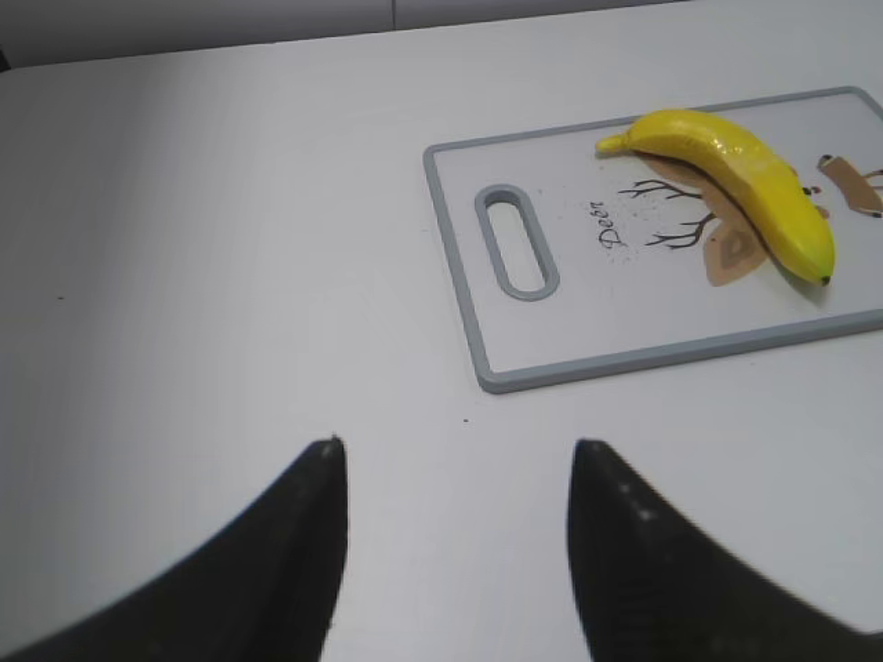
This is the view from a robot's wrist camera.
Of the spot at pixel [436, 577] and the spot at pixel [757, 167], the spot at pixel [757, 167] is higher.
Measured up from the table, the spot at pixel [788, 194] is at 3.5 centimeters.
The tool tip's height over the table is 22.0 centimeters.
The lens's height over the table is 33.4 centimeters.
